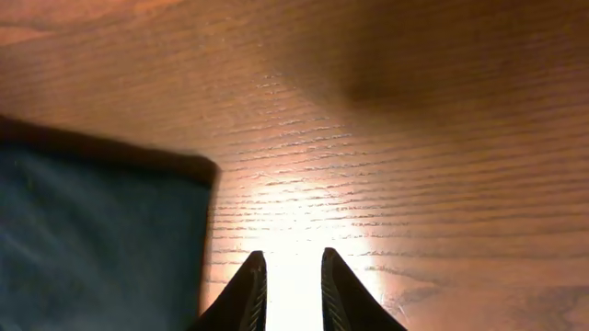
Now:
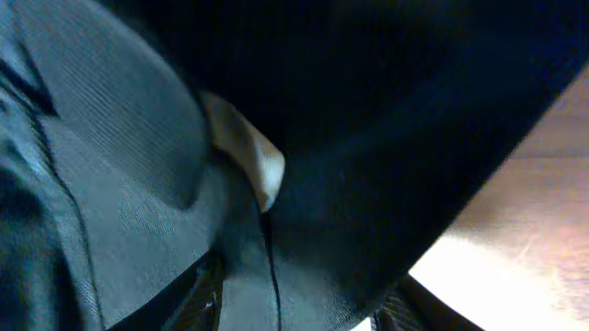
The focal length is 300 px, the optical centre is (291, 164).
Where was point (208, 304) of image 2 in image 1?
on the gripper
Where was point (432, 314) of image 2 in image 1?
on the gripper
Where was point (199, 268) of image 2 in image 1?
on the gripper
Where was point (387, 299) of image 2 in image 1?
on the gripper
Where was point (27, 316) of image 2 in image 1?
out of view
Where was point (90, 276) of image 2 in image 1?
out of view
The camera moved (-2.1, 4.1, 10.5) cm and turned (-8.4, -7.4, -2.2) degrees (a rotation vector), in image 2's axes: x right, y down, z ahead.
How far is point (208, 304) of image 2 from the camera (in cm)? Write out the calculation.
Same point in image 1: it moves with the camera, so can't triangulate
Estimated depth ≈ 7.9 cm
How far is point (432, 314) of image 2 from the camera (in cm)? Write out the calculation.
Same point in image 1: it moves with the camera, so can't triangulate
Estimated depth ≈ 5.7 cm
